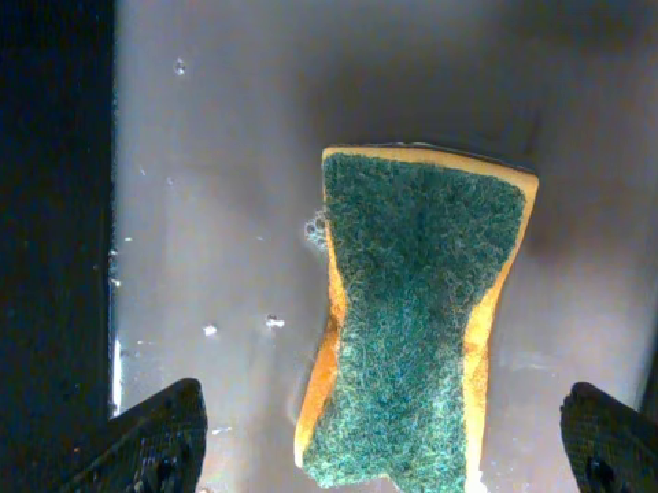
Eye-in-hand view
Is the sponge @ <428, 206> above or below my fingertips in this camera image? above
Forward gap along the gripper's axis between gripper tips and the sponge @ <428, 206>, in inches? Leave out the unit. 1.2
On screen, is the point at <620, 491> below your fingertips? yes
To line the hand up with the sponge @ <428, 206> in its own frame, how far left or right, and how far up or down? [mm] right 11, up 34
